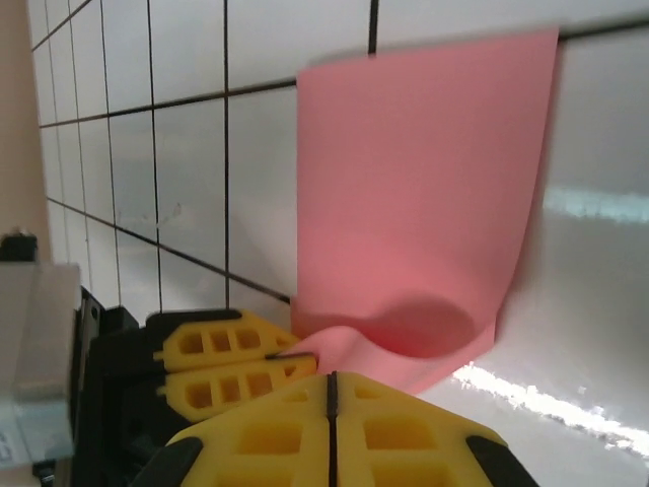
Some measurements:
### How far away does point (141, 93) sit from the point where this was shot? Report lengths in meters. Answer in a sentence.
The distance from the camera to point (141, 93) is 0.296 meters.

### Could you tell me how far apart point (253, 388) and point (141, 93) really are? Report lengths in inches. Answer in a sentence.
The direct distance between point (253, 388) and point (141, 93) works out to 9.6 inches.

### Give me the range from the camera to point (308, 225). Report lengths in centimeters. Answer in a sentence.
From the lens, point (308, 225) is about 17.9 centimeters away.

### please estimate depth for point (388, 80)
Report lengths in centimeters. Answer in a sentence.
Point (388, 80) appears at a camera distance of 14.0 centimeters.

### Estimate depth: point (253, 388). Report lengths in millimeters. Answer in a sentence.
From the viewpoint of this photo, point (253, 388) is 161 millimeters away.

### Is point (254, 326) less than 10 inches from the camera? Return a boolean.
True

